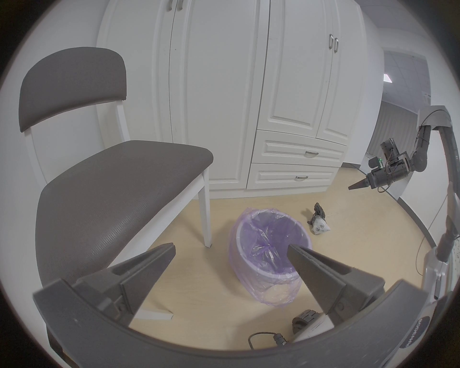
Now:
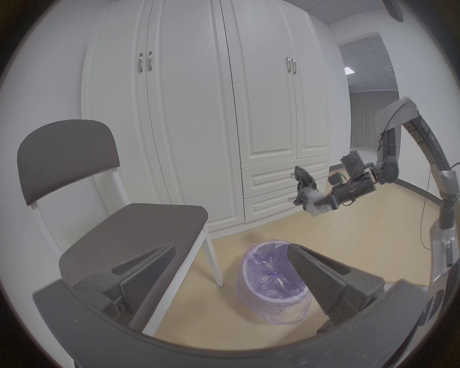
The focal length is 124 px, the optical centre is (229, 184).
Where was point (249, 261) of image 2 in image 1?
[245, 225]
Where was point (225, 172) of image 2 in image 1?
[239, 129]
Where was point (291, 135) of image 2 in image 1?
[317, 111]
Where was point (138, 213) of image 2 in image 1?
[135, 147]
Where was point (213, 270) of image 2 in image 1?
[204, 228]
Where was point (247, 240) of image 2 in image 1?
[244, 207]
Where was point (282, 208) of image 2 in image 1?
[286, 184]
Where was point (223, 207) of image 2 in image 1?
[228, 166]
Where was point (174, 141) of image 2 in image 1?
[190, 84]
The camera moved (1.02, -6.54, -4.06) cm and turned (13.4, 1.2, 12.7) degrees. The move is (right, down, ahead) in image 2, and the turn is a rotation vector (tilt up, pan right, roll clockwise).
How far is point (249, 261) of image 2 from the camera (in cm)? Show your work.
In image 1: (245, 225)
Lens distortion: too large to triangulate
Depth by eye ≈ 37.4 cm
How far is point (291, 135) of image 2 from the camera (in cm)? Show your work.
In image 1: (317, 111)
Lens distortion: too large to triangulate
Depth by eye ≈ 68.0 cm
